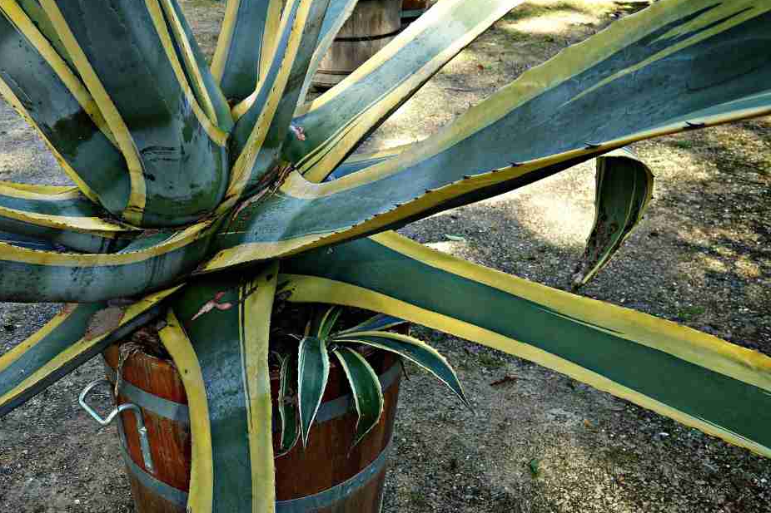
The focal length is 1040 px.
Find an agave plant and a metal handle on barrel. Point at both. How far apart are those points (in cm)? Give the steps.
Agave plant: at (355, 369), depth ≈ 148.0 cm
Metal handle on barrel: at (112, 416), depth ≈ 152.3 cm
Offset in the image plane ≈ 35.6 cm
Depth offset = 152.3 - 148.0 = 4.3 cm
Distance = sqrt(offset in the image plane^2 + depth offset^2) = sqrt(35.6^2 + 4.3^2) = 35.9 cm
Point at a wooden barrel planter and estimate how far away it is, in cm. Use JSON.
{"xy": [294, 471], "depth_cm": 157.2}
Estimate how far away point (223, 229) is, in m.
1.522
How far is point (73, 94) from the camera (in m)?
1.445
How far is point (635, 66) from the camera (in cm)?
123.1
